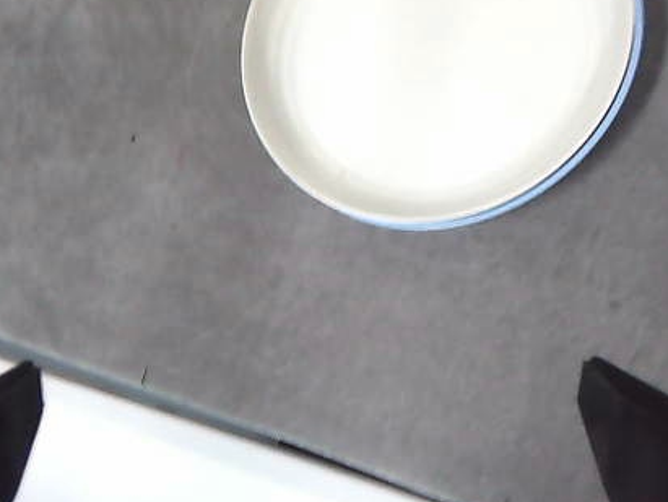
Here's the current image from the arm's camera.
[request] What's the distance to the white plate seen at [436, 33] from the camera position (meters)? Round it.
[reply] 0.40
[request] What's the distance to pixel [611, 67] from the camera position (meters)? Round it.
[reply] 0.35
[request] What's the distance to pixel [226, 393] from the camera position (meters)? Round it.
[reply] 0.42
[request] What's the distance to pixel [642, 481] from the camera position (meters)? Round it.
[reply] 0.11
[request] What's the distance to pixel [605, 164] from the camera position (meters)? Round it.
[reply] 0.36
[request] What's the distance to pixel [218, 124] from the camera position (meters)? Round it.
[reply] 0.46
